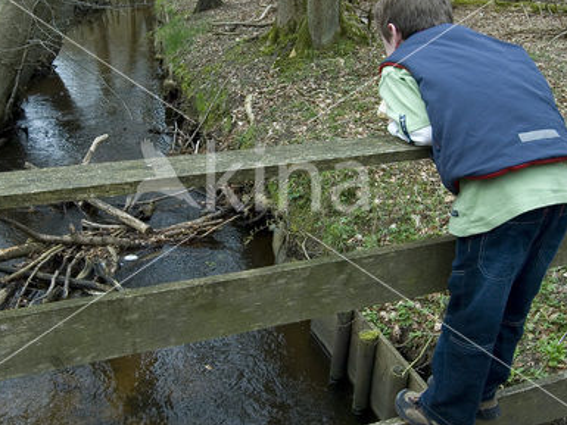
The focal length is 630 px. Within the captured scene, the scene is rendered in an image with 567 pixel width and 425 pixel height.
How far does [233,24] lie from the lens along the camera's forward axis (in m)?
13.4

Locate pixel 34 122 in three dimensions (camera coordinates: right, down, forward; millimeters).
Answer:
(-5021, -1810, 12303)

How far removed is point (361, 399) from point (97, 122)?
8647 mm

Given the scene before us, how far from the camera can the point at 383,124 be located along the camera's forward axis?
7680 mm

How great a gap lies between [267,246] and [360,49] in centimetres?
448

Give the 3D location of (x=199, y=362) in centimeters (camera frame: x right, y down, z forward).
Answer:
(-78, 139, 586)

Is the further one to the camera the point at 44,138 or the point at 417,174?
the point at 44,138

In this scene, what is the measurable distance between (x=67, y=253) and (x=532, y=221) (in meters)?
5.67

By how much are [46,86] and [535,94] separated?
1482 cm

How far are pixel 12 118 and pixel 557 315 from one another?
1029 cm

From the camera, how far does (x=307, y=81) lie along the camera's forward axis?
945 centimetres

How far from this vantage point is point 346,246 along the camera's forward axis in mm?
6066

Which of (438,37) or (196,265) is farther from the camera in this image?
(196,265)

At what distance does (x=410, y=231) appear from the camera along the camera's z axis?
5.90 m

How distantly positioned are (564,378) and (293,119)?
20.3ft

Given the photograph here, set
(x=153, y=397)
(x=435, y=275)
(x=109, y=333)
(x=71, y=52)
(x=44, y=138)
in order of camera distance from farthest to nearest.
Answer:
(x=71, y=52) → (x=44, y=138) → (x=153, y=397) → (x=435, y=275) → (x=109, y=333)

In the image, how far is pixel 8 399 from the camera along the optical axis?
5.25 meters

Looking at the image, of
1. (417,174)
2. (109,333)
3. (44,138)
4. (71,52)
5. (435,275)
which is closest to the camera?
(109,333)

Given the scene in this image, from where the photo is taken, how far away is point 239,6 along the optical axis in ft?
54.7

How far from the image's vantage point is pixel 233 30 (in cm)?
1369

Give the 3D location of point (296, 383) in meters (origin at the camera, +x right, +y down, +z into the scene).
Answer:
(0.11, 1.51, 5.67)

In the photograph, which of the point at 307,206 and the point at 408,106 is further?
the point at 307,206

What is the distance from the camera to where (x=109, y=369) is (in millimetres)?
5660
